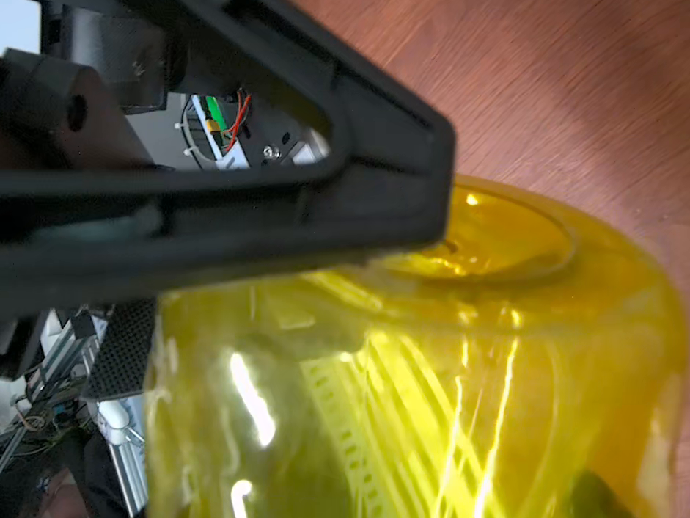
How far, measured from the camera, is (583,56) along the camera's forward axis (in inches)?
9.29

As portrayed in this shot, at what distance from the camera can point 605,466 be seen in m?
0.076

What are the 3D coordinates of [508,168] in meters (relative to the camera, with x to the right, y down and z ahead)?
(0.094, -0.049, 0.273)

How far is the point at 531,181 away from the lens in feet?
0.870

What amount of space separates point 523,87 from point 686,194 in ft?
0.315

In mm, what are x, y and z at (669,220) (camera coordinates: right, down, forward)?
(155, -17, 222)

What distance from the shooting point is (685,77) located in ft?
0.682

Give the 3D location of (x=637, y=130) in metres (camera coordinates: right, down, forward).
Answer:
(0.143, -0.059, 0.225)

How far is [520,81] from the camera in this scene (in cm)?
26.1

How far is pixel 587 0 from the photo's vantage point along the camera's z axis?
23.0cm

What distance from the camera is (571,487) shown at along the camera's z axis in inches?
2.88

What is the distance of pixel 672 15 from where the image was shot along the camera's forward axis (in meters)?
0.208

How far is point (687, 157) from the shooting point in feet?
0.699
